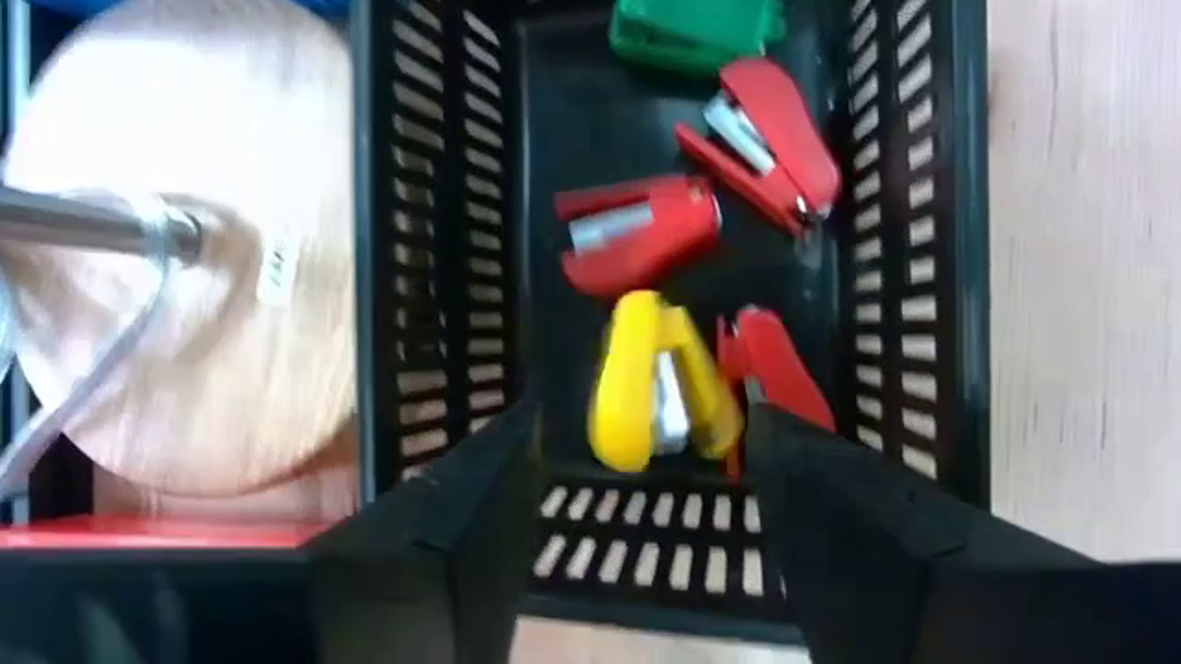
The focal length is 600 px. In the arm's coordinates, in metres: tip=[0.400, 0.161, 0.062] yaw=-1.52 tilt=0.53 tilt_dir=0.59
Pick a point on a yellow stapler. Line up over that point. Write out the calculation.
Yellow stapler: pixel (661, 403)
Spot straight below the gripper: (669, 435)
Error right in the picture ≈ -0.002 m
Error up in the picture ≈ 0.007 m
Picture right, in the arm's axes = (cos(yaw), sin(yaw)) = (cos(-1.52), sin(-1.52)) = (0.051, -0.999)
Picture up, in the arm's axes = (-sin(yaw), cos(yaw)) = (0.999, 0.051)
Move = error right * picture right + error up * picture up = -0.002 * (0.051, -0.999) + 0.007 * (0.999, 0.051) = (0.007, 0.002) m
Target = tip + move = (0.400, 0.161) + (0.007, 0.002) = (0.407, 0.163) m
Distance to move = sqrt(0.007^2 + 0.002^2) = 0.007 m
Lined up before the move (within 0.02 m)? 0.007 < 0.02, so yes
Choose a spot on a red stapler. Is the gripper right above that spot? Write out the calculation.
Red stapler: pixel (785, 177)
Spot straight below the gripper: (669, 435)
Error right in the picture ≈ 0.026 m
Error up in the picture ≈ 0.057 m
Picture right, in the arm's axes = (cos(yaw), sin(yaw)) = (cos(-1.52), sin(-1.52)) = (0.051, -0.999)
Picture up, in the arm's axes = (-sin(yaw), cos(yaw)) = (0.999, 0.051)
Move = error right * picture right + error up * picture up = 0.026 * (0.051, -0.999) + 0.057 * (0.999, 0.051) = (0.058, -0.023) m
Target = tip + move = (0.400, 0.161) + (0.058, -0.023) = (0.458, 0.138) m
Distance to move = sqrt(0.058^2 + (-0.023)^2) = 0.062 m
Lined up (within 0.02 m)? 0.062 >= 0.02, so no
